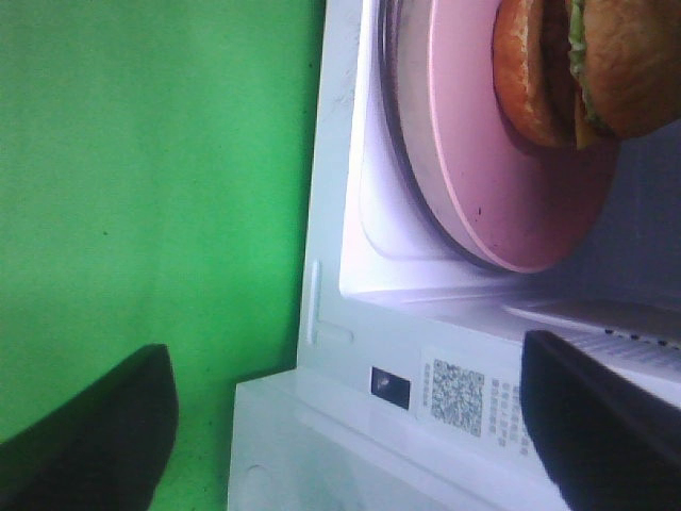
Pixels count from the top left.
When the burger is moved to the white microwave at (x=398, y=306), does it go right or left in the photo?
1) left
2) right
1
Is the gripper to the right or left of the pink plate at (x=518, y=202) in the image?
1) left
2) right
1
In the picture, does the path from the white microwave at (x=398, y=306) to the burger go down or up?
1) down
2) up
2
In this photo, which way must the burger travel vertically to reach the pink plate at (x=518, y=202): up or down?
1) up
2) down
2
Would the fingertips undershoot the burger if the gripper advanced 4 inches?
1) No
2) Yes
2
